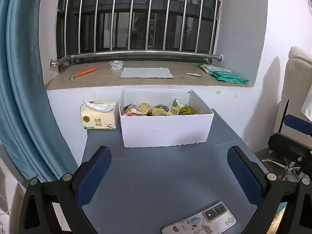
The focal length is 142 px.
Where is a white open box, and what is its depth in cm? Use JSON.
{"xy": [166, 131], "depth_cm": 41.5}
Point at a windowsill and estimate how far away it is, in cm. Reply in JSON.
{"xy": [147, 82], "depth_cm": 62.7}
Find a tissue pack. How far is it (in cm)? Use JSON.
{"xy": [100, 115], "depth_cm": 44.9}
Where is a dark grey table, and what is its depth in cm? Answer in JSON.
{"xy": [164, 176], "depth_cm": 34.3}
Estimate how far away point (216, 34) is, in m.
1.077
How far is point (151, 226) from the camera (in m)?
0.215
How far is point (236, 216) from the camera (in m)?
0.234
